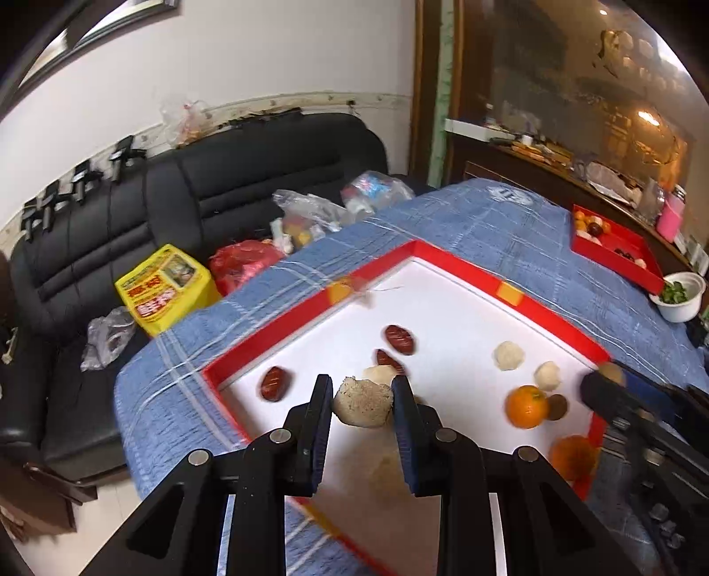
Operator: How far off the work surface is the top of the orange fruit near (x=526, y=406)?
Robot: About 1.2 inches
